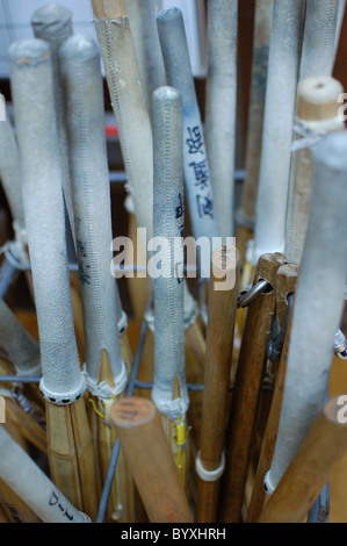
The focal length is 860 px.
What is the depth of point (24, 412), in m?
0.939
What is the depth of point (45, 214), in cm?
74.2
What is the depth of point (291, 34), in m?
0.866
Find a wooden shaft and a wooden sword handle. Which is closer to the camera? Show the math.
Wooden shaft: pixel (216, 374), depth ≈ 84.3 cm
Wooden sword handle: pixel (150, 459), depth ≈ 69.9 cm
Depths: 69.9 < 84.3
Closer: wooden sword handle
